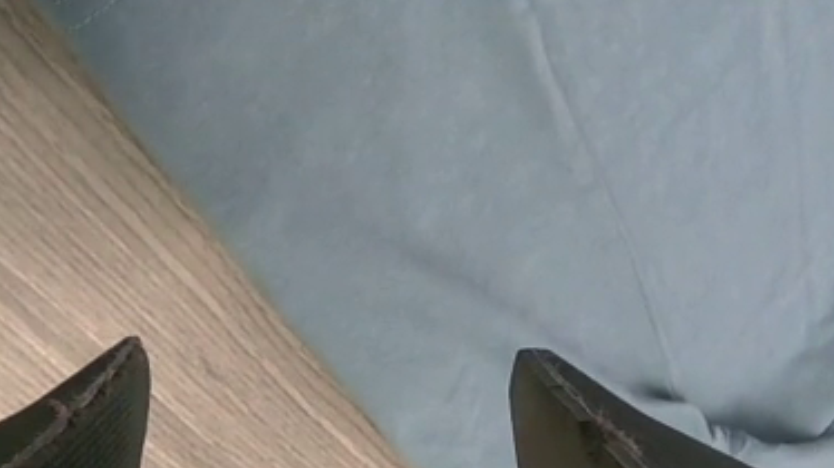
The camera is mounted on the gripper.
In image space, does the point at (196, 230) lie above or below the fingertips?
The point at (196, 230) appears above the fingertips in the camera image.
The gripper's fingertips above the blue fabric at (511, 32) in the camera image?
No.
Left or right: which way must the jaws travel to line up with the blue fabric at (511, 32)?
Easy: right.
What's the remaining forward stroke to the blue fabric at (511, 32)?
About 5.6 inches.
